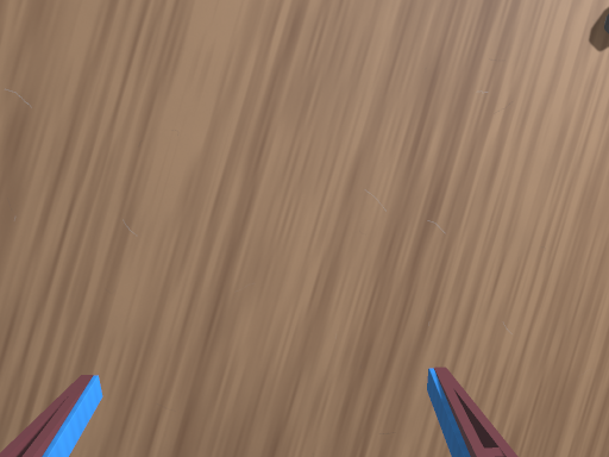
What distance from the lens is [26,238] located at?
9.06 inches

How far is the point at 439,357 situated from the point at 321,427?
0.079 m

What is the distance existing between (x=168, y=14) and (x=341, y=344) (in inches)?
7.59

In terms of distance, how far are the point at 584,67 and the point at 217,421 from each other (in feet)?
0.963

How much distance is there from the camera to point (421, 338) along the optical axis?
27.9 cm

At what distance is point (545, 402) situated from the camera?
0.986ft

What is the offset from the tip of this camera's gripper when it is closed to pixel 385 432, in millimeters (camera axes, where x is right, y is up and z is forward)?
(56, -82, 166)

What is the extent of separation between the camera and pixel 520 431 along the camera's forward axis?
0.978 ft

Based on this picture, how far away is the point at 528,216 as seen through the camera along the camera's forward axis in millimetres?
288

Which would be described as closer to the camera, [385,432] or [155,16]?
[155,16]

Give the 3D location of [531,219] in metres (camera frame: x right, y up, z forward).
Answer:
(0.135, 0.005, 0.289)

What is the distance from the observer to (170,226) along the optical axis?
244mm

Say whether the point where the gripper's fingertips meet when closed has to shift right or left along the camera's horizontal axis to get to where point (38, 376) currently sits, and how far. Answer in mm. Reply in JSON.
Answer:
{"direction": "left", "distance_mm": 120}

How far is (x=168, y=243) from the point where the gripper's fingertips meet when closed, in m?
0.147

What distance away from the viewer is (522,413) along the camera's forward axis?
0.298 m

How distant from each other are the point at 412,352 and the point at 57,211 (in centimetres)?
20.3

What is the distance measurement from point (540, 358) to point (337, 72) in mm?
211

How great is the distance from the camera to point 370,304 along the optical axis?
0.887 ft

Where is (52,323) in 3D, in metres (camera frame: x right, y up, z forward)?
(-0.122, -0.046, 0.235)

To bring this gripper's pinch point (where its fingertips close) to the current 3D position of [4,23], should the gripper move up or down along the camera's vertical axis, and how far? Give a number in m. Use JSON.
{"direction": "up", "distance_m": 0.130}

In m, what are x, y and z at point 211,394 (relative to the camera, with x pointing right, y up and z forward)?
(-0.049, -0.087, 0.255)

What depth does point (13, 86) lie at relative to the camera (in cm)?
22.4

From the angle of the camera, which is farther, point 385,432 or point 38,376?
point 385,432

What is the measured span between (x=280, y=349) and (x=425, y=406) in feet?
0.311
